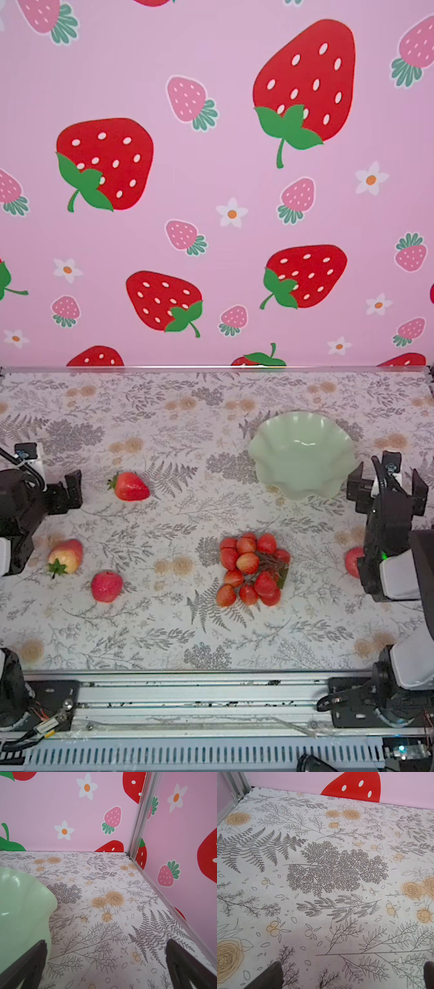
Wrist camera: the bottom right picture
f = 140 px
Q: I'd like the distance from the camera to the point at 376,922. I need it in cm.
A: approximately 17.3 centimetres
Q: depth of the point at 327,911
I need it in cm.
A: approximately 18.9 centimetres
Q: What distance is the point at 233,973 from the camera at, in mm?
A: approximately 160 millimetres
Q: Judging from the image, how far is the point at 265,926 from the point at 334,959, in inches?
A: approximately 3.5 inches
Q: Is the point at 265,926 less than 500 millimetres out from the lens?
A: yes
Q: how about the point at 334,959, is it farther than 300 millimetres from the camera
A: no
